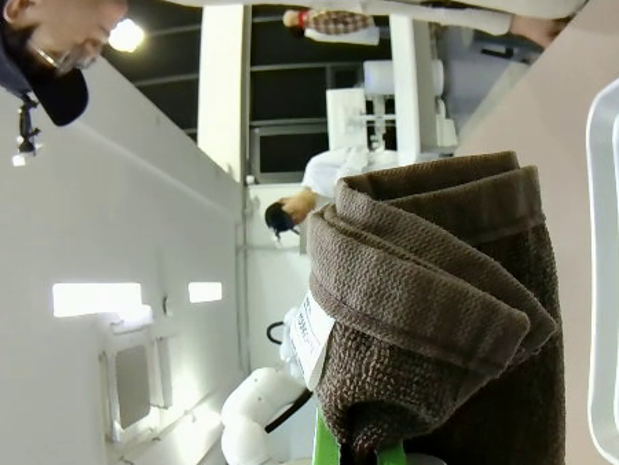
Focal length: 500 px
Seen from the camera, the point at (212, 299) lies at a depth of 478.0 cm.
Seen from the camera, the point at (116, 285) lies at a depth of 301.7 cm.
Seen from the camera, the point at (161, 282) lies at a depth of 371.7 cm.
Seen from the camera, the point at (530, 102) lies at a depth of 68.5 cm.
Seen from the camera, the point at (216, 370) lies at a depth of 467.2 cm.
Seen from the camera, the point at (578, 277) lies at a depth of 54.2 cm.
